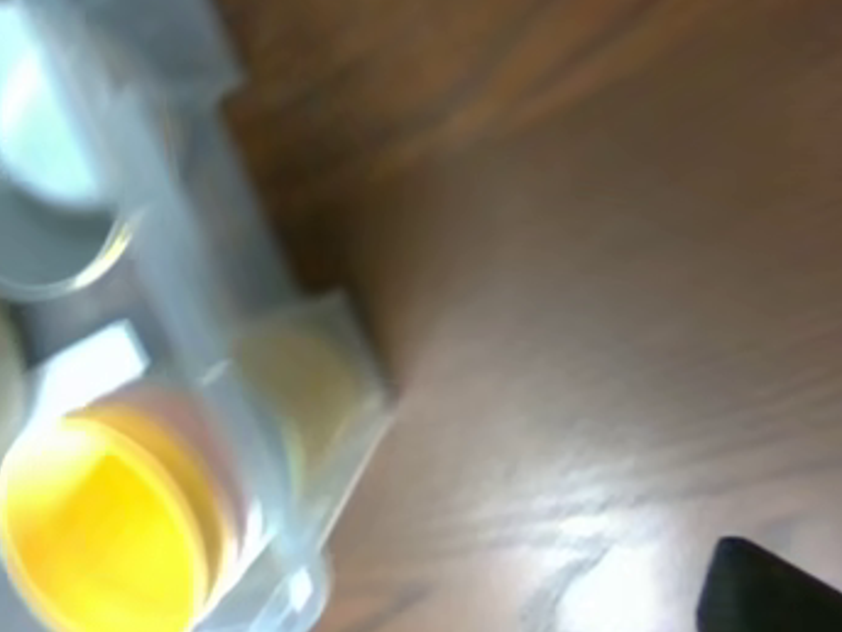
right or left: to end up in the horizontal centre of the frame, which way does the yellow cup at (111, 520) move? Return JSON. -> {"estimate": "right"}
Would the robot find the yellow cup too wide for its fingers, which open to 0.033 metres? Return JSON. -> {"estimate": true}
